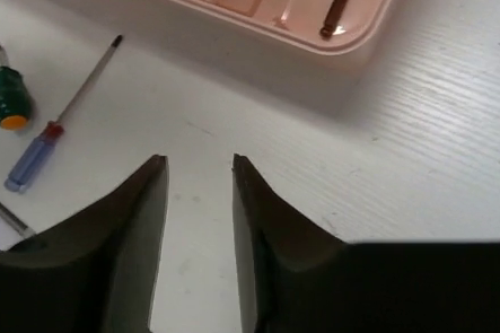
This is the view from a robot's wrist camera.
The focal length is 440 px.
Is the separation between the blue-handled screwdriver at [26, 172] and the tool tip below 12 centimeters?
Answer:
nope
